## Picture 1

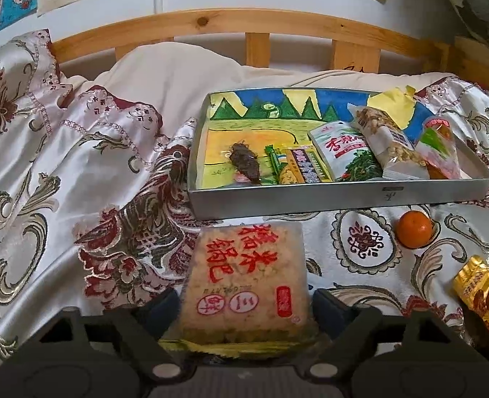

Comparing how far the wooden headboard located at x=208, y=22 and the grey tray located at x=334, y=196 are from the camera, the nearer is the grey tray.
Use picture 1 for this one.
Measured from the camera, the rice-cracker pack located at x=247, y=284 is 142mm away.
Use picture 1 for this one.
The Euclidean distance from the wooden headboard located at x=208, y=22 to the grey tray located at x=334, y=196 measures 427mm.
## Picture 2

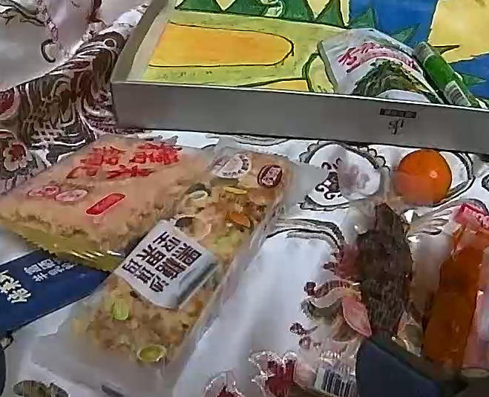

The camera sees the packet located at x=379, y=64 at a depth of 387mm.
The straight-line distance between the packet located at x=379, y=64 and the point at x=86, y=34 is 253mm.
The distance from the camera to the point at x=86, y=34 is 462mm.
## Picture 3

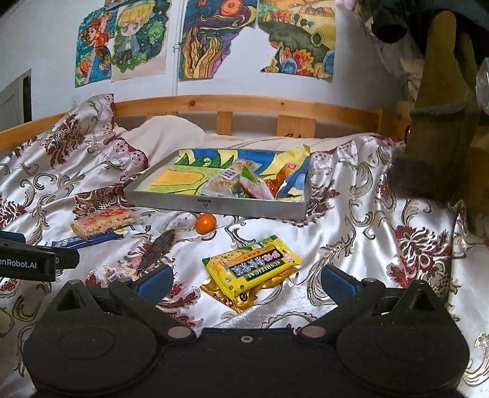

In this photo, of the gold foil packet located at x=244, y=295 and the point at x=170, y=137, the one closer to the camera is the gold foil packet located at x=244, y=295.
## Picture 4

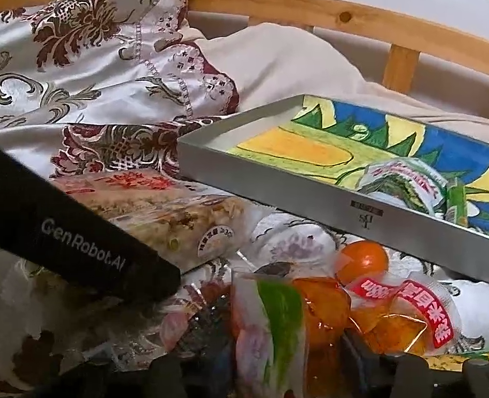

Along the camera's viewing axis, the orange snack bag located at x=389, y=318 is 145mm out.
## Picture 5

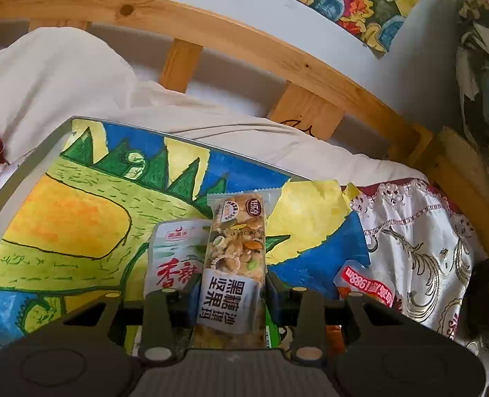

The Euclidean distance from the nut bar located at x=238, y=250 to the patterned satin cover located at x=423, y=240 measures 296mm.
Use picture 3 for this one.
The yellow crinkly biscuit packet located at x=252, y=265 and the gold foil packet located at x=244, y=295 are 37mm apart.
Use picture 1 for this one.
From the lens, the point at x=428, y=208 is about 237mm away.
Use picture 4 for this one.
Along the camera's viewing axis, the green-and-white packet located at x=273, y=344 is 114mm out.
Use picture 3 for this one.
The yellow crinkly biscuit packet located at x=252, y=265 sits 250mm from the camera.
